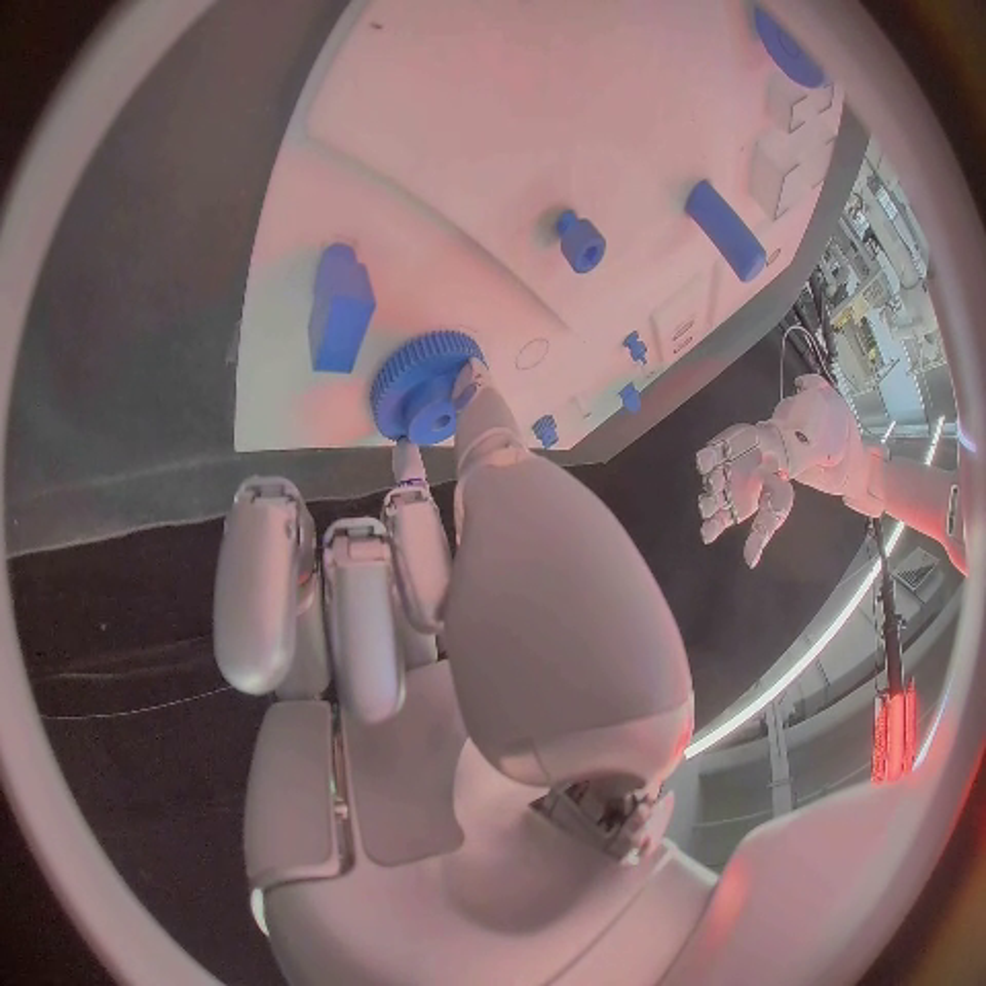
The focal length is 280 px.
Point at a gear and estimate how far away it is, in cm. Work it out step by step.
Position in the image: (422, 387)
Edge pixels: (399, 440), (446, 331)
Span in pixels = √((446 - 399)² + (440 - 331)²) = 119 px
Real span ≈ 5.2 cm
Distance from the camera = focal length · real span / span in pixels = 280 · 5.2 / 119 = 12.2 cm
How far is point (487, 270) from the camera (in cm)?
9.5
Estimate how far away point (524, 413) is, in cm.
22.6
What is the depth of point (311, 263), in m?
0.06
